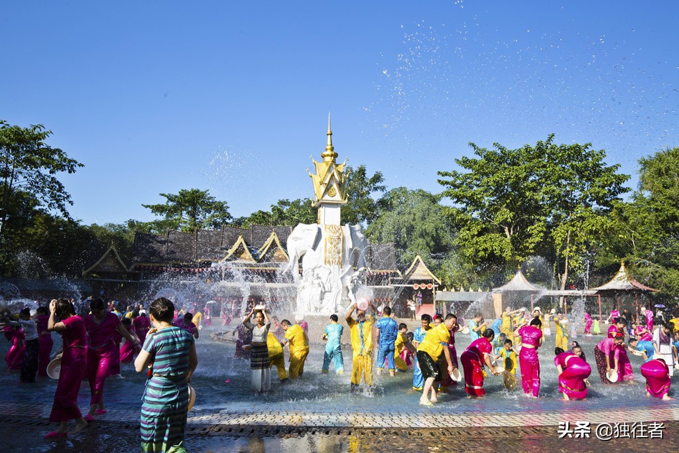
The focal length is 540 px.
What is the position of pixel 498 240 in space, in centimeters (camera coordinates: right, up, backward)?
(1093, -96, -3684)

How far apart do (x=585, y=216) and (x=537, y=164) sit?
4.87 meters

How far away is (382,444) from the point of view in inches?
243

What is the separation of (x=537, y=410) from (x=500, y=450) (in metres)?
2.44

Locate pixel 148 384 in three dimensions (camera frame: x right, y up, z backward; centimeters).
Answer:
(-151, -125, -423)

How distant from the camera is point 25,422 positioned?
7.02 meters

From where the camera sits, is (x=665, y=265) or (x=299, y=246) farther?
(x=665, y=265)

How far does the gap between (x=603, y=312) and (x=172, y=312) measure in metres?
39.9

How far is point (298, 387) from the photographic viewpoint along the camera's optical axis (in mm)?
9852

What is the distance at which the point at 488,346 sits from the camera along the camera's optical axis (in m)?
9.36

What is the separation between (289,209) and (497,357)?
4672 centimetres

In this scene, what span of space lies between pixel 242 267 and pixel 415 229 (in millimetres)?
16275

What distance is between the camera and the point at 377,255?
131ft

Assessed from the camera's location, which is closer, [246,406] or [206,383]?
[246,406]

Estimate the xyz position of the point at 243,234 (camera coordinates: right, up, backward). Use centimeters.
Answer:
(-738, -61, -4122)

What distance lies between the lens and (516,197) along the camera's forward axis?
37688 millimetres

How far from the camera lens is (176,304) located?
27734mm

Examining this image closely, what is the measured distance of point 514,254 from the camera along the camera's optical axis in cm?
3694

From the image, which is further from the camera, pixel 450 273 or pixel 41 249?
pixel 450 273

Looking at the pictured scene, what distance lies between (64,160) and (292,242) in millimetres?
18724

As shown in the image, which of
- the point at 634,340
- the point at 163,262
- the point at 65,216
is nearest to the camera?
the point at 634,340

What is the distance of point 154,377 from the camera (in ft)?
13.7

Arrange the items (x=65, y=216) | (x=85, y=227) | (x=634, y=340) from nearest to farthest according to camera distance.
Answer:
1. (x=634, y=340)
2. (x=65, y=216)
3. (x=85, y=227)
